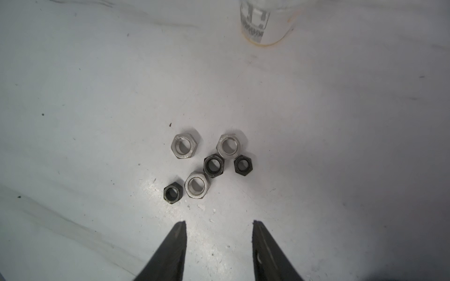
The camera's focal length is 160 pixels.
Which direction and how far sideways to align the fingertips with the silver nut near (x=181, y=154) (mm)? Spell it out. forty-two millimetres left
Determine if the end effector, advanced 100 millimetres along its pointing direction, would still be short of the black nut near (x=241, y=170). no
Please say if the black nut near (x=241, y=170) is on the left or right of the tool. right
